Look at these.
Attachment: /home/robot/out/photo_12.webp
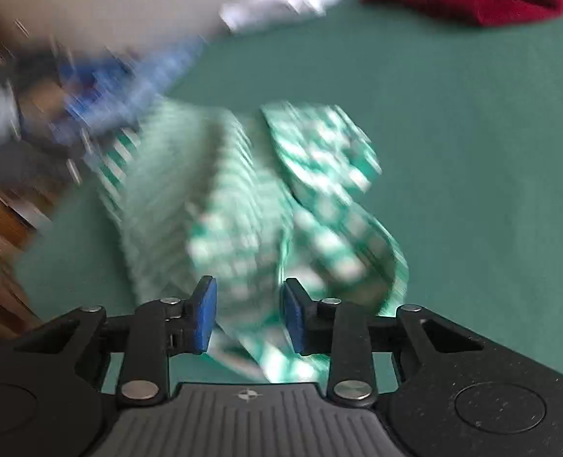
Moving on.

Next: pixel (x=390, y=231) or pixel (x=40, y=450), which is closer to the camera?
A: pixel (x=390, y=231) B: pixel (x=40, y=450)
B
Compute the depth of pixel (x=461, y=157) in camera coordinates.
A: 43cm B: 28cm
B
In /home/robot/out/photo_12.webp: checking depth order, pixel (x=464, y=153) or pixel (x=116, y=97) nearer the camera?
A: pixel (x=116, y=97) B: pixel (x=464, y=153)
B
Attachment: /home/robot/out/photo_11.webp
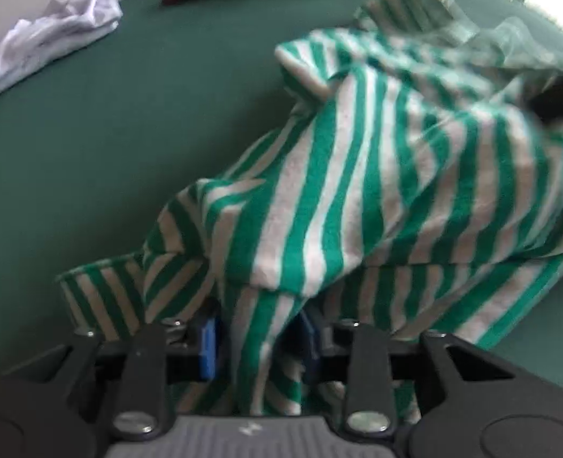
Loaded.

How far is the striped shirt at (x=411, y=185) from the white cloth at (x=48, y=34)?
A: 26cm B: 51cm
B
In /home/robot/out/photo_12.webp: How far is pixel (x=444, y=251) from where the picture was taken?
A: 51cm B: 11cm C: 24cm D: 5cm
C
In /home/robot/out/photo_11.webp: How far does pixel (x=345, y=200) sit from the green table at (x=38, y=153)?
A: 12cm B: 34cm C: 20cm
B
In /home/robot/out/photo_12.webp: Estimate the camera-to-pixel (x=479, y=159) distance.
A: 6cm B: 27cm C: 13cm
B
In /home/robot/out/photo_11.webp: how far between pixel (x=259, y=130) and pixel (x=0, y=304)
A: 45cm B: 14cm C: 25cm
C
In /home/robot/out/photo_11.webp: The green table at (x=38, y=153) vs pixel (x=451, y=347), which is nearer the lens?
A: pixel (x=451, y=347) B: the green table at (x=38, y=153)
A
